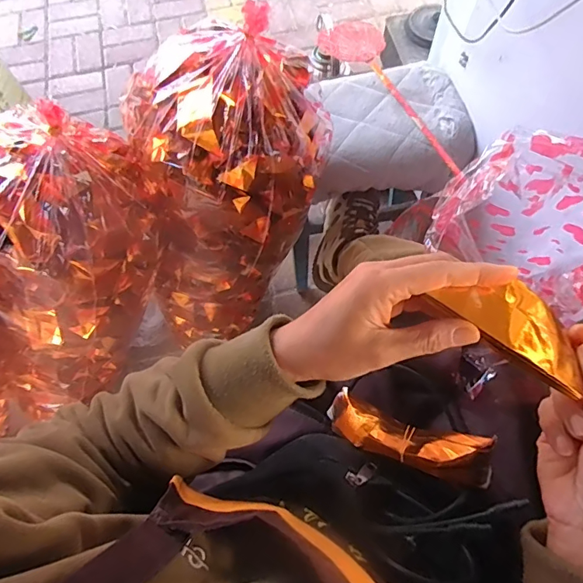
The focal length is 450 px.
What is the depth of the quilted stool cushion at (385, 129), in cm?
86.2
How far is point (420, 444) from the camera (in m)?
0.406
